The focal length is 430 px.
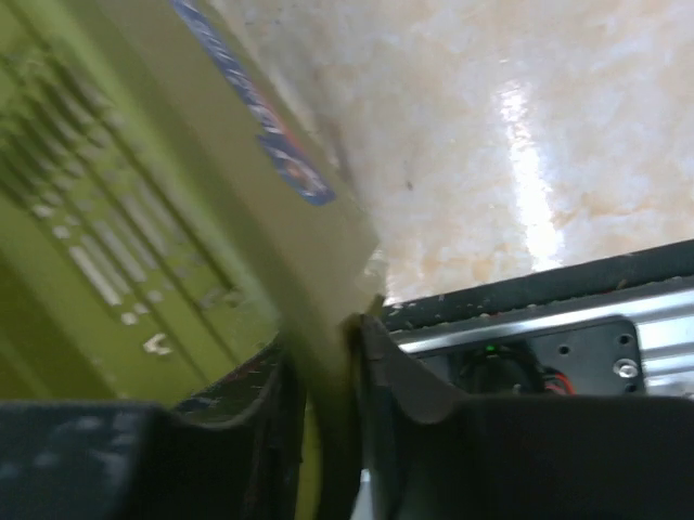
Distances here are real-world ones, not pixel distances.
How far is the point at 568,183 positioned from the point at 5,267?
39.5 centimetres

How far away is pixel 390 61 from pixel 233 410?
0.265m

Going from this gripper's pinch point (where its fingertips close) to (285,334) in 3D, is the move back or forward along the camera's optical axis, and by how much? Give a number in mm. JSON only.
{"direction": "back", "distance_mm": 48}

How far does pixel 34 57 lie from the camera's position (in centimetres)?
24.8

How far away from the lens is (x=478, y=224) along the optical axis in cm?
30.0

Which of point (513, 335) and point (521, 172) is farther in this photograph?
point (513, 335)

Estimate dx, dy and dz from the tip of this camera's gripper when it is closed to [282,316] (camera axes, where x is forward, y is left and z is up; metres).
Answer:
(-0.051, 0.011, 0.008)

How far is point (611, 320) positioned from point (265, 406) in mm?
308

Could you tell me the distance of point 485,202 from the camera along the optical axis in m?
0.295

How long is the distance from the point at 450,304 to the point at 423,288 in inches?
1.01

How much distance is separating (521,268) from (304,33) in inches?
8.70

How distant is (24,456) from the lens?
0.103 feet

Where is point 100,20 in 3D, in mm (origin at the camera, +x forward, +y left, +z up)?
(87, 51, 51)

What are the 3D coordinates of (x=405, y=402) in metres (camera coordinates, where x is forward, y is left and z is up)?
(0.074, -0.010, -0.024)

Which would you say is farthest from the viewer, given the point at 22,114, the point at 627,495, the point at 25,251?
the point at 25,251

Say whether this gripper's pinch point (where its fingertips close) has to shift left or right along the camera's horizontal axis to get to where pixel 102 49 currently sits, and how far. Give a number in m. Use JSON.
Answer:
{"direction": "left", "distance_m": 0.047}

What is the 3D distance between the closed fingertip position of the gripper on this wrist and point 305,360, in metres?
0.047

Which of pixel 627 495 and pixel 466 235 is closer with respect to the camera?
pixel 627 495

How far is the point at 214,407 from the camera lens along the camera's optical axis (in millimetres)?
71

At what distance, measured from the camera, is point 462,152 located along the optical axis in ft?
0.942

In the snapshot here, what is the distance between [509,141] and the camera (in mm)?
280

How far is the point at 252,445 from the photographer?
60 mm

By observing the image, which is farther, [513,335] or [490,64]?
[513,335]

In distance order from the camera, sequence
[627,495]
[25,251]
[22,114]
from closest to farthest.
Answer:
[627,495] < [22,114] < [25,251]

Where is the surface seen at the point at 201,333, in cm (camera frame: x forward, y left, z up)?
(28.4, 9.7, -4.7)

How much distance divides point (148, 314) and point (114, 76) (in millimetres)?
234

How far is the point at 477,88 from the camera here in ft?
0.897
